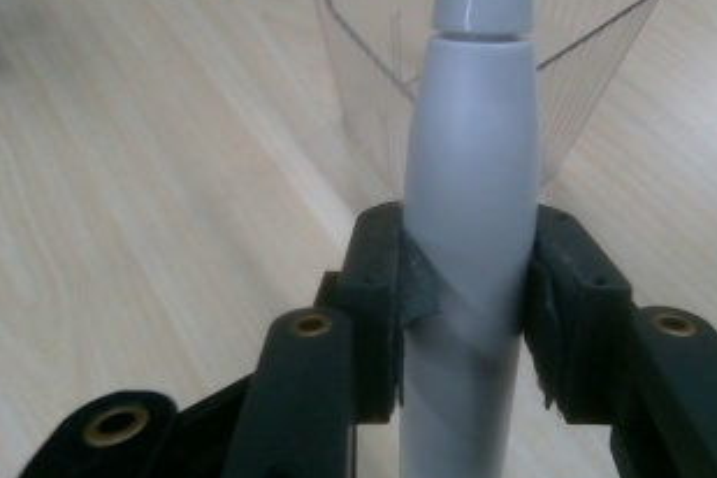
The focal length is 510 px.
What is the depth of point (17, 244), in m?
0.243
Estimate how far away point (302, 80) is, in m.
0.296
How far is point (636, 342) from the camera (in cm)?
6.7
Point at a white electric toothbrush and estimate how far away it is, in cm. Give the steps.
Pixel: (472, 168)
Endpoints: (404, 208), (534, 209)
Size in pixels = √((534 − 404)² + (209 − 208)²) = 130 px
Real size ≈ 2.3 cm
Distance = focal length × real size ÷ size in pixels = 510 × 2.3 ÷ 130 = 9.0 cm
